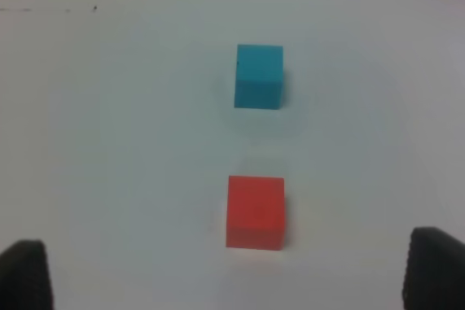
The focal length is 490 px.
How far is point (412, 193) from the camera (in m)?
0.390
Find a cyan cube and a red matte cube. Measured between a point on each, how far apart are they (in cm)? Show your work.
Cyan cube: at (259, 75), depth ≈ 41.5 cm
Red matte cube: at (256, 217), depth ≈ 34.3 cm
Gap across the image ≈ 10.8 cm
Depth gap = 41.5 - 34.3 = 7.2 cm
Straight-line distance = sqrt(gap across the image^2 + depth gap^2) = sqrt(10.8^2 + 7.2^2) = 13.0 cm
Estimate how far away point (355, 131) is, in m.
0.426
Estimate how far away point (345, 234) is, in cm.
37.0
